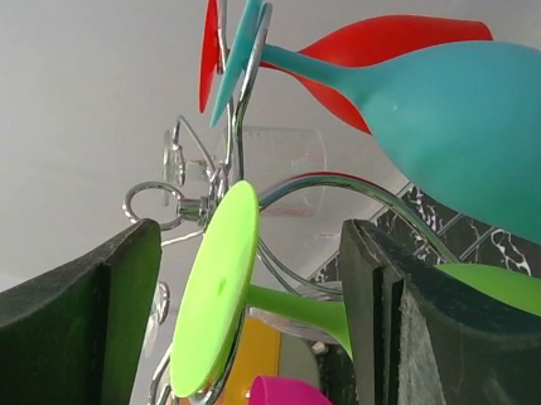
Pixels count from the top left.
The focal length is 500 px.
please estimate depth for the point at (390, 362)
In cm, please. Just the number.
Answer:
9.3
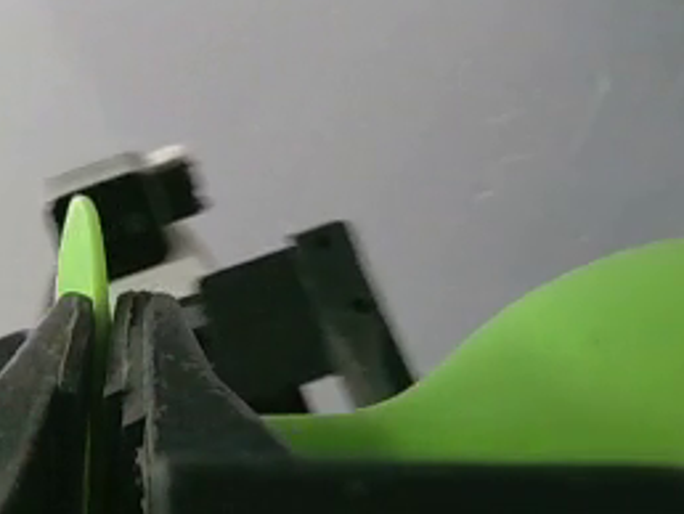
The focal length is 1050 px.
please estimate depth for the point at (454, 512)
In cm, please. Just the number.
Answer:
3.5
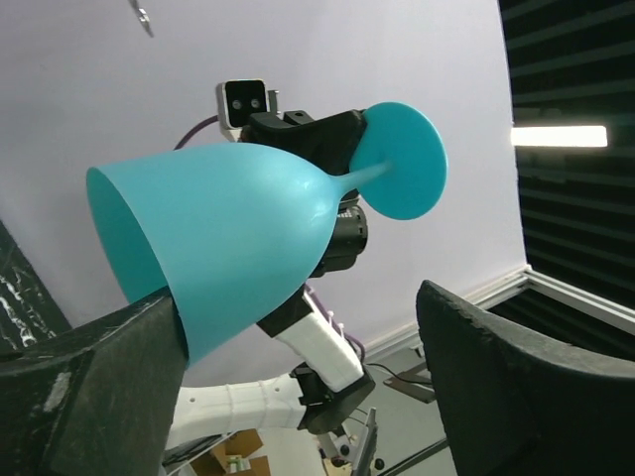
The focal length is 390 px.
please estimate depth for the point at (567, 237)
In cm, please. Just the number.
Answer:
274.5
